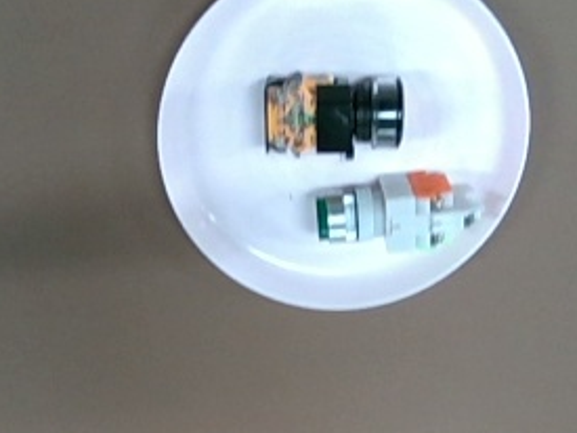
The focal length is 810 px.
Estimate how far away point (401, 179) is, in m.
0.419
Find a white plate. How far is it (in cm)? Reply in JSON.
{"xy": [355, 13], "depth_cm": 39.1}
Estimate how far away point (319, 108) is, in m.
0.388
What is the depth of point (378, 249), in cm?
44.2
